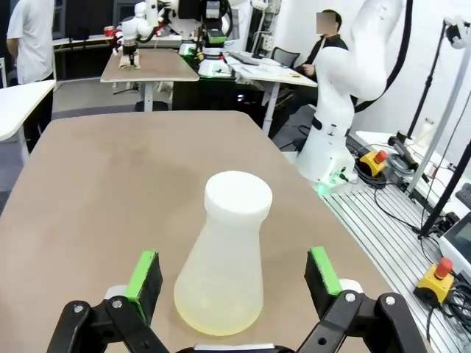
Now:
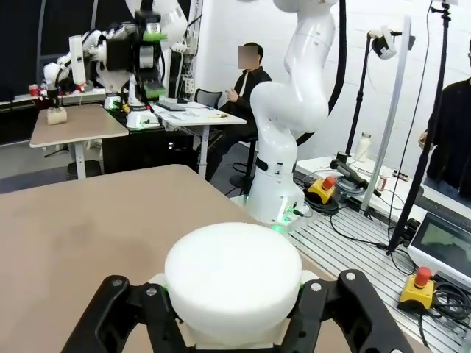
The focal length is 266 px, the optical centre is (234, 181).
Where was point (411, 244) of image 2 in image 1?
[443, 235]
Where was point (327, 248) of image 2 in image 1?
[363, 217]
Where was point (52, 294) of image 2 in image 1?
[100, 200]
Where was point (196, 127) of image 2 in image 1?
[267, 83]
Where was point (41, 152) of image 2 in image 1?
[111, 89]
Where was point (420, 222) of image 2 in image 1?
[460, 218]
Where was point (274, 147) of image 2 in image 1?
[331, 109]
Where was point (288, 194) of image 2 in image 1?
[337, 157]
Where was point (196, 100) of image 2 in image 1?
[272, 57]
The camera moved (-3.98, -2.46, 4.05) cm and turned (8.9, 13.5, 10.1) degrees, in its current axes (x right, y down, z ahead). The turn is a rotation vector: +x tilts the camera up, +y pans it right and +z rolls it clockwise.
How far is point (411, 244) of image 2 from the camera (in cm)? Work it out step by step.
Match in image 1: (443, 235)
Lens distortion: too large to triangulate
Depth by eye ≈ 63.4 cm
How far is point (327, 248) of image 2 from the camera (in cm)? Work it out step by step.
Match in image 1: (363, 217)
Lens distortion: too large to triangulate
Depth by eye ≈ 70.5 cm
